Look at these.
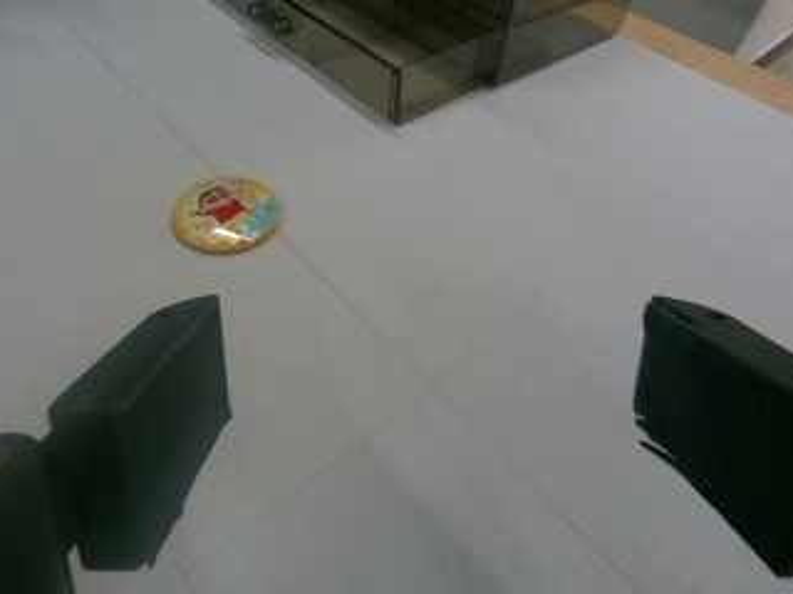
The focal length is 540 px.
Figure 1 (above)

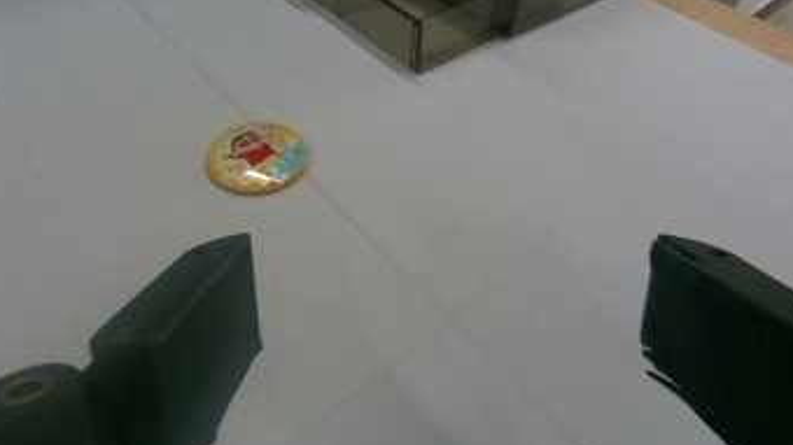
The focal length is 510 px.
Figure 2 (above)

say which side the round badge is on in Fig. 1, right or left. Left
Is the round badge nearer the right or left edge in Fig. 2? Left
